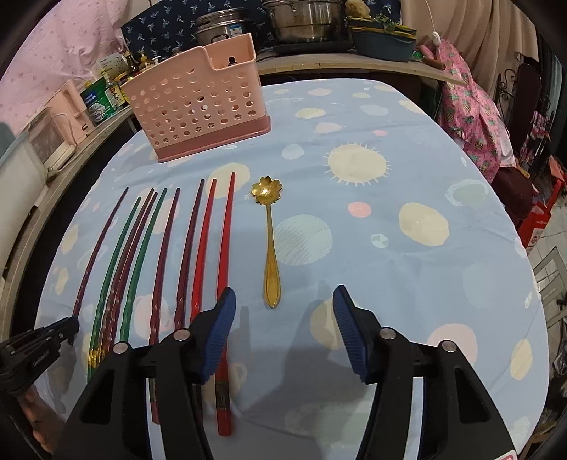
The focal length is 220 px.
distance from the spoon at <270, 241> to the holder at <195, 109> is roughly 207 millimeters
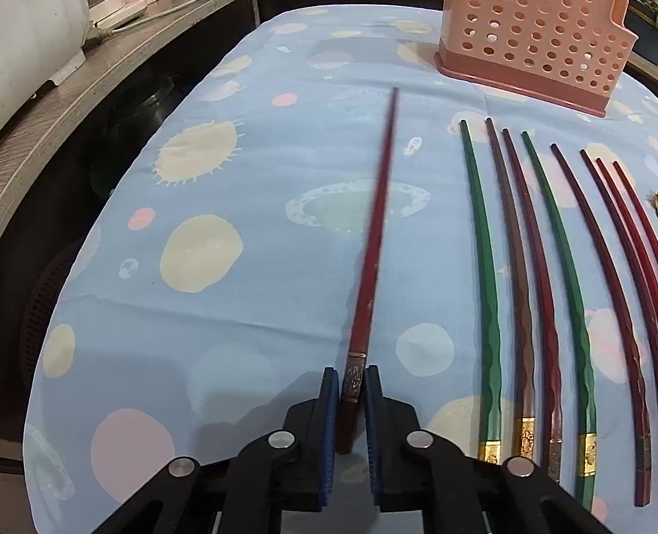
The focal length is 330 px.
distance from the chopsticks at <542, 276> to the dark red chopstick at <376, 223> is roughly 89 millimeters
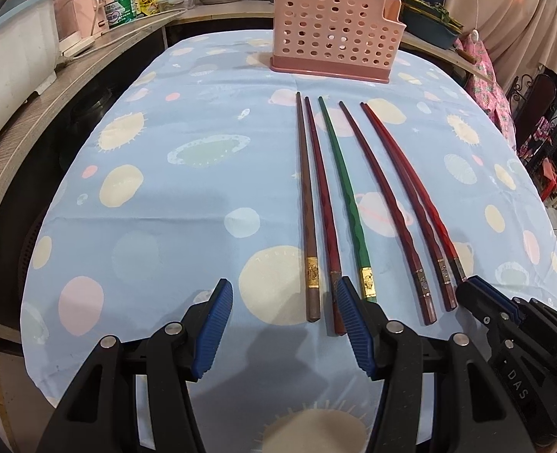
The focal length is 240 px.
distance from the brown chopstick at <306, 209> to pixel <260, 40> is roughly 409 millimeters
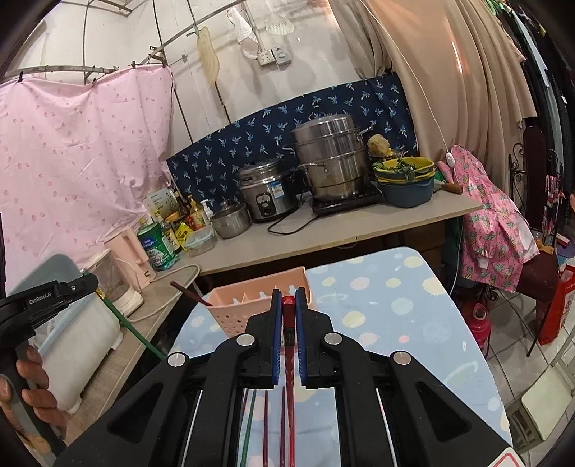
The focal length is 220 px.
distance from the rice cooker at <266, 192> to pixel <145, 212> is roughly 717 millimeters
